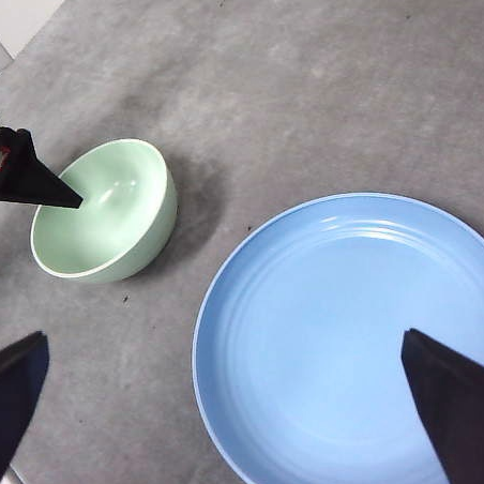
> Give the sideways direction in the photo in which the blue plate at column 309, row 306 must be moved to align with the gripper.
Left
> To get the green bowl at column 103, row 241 over to the blue plate at column 309, row 306, would it have to go right or left in the image?
Right
